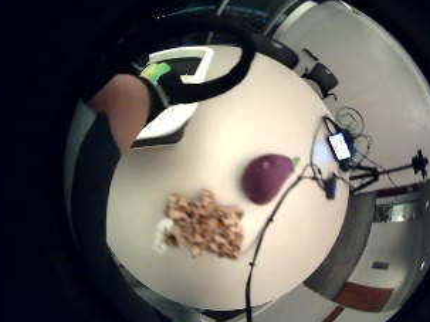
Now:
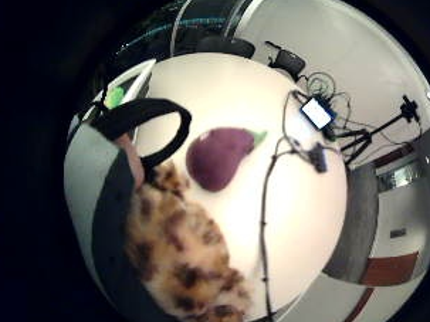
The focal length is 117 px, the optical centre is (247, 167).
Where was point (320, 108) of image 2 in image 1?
[344, 143]
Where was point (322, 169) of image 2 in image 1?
[331, 196]
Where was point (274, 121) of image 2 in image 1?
[305, 145]
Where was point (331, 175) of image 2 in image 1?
[336, 202]
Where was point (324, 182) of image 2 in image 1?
[329, 207]
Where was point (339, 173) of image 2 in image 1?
[343, 202]
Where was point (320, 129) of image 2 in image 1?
[338, 160]
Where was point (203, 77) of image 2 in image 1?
[252, 86]
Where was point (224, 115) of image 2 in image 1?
[269, 136]
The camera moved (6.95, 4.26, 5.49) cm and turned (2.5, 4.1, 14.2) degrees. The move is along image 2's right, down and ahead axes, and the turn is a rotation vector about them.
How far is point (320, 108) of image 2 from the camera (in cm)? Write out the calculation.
Same point in image 1: (344, 143)
Lens distortion: too large to triangulate
Depth by eye ≈ 35.6 cm
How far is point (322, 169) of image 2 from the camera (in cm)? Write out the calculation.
Same point in image 1: (331, 196)
Lens distortion: too large to triangulate
Depth by eye ≈ 30.6 cm
